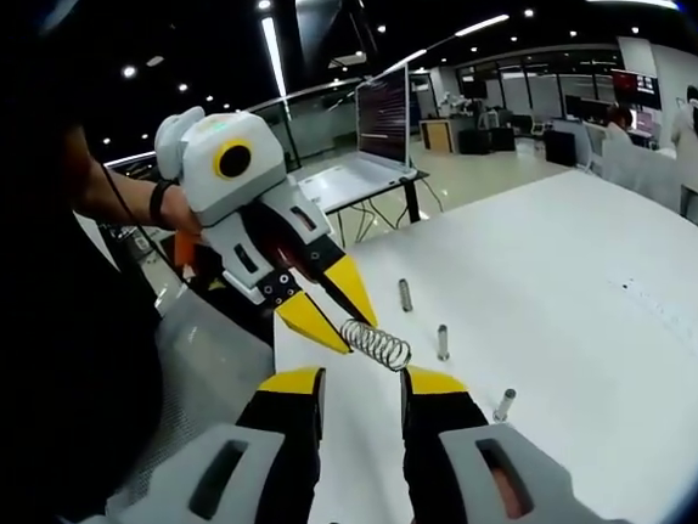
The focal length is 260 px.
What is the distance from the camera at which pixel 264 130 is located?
0.476 ft

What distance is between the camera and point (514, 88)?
3485 mm

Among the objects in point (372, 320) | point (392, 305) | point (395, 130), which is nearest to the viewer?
point (372, 320)

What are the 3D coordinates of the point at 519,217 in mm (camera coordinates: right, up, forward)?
(428, 112, 537)

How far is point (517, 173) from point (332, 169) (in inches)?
134.35

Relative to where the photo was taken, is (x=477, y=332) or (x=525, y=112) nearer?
(x=477, y=332)

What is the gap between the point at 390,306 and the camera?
1.361ft

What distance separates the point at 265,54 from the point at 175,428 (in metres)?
5.183

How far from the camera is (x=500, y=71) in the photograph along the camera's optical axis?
3.504 m

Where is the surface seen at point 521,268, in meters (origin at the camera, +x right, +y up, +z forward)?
(0.311, -0.012, 0.391)

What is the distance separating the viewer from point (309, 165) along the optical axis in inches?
219.08

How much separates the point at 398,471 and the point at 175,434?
226mm

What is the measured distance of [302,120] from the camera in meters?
5.372

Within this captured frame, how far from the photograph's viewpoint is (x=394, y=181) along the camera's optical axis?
1.694 feet

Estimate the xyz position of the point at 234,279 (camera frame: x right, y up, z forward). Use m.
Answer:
(-0.076, -0.011, 0.157)

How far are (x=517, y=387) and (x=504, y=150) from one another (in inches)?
205.74

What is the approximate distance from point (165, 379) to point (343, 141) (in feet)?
19.738

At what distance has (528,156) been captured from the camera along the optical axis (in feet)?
11.706

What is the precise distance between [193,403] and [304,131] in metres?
6.262

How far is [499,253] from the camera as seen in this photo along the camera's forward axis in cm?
44.7

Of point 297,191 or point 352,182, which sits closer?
point 297,191

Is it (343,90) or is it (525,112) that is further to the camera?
(343,90)

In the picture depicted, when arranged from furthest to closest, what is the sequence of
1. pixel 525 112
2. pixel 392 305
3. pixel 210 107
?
1. pixel 210 107
2. pixel 525 112
3. pixel 392 305
